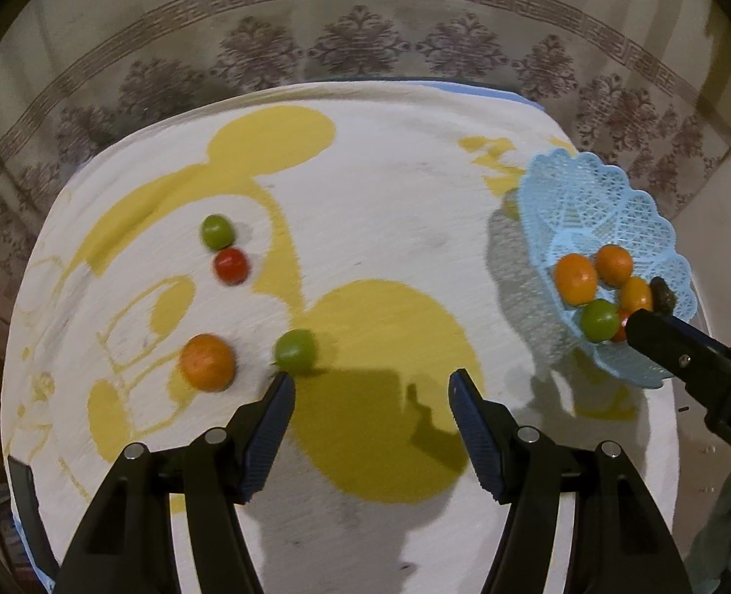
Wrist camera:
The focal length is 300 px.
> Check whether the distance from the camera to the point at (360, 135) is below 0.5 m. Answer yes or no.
Yes
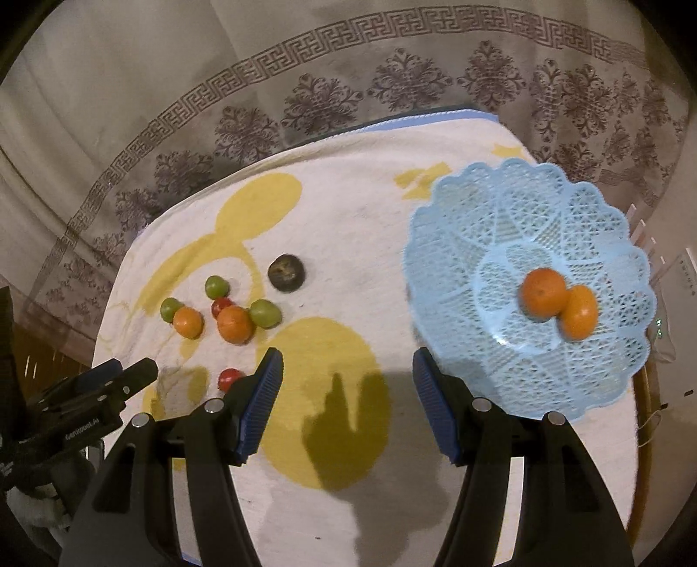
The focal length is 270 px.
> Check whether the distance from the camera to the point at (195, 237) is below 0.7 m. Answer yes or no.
Yes
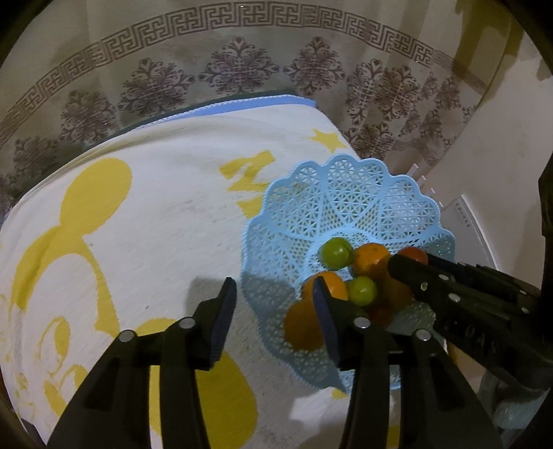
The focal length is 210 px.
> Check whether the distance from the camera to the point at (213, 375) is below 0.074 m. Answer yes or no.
No
